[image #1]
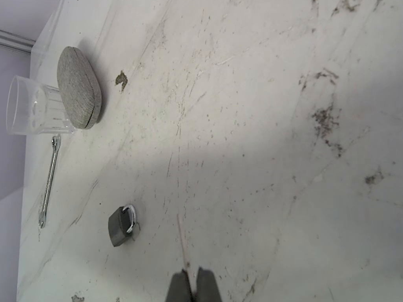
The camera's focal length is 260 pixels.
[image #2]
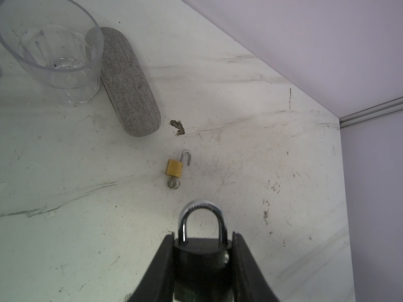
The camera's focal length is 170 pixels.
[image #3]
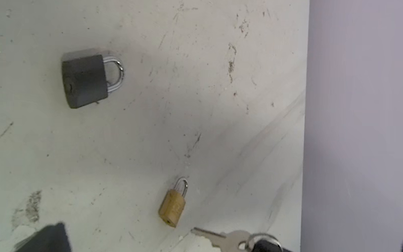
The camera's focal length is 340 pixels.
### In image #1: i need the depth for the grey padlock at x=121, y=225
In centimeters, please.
About 28.1 centimetres

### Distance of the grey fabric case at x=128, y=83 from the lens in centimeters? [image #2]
About 24.5 centimetres

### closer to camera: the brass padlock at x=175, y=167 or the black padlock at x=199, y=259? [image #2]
The black padlock

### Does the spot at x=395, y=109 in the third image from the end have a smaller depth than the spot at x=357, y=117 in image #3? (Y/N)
Y

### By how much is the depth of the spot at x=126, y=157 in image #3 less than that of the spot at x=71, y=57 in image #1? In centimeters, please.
6.5 centimetres

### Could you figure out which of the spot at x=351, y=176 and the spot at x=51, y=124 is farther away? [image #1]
The spot at x=51, y=124

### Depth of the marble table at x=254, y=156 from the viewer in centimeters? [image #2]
About 38.3 centimetres

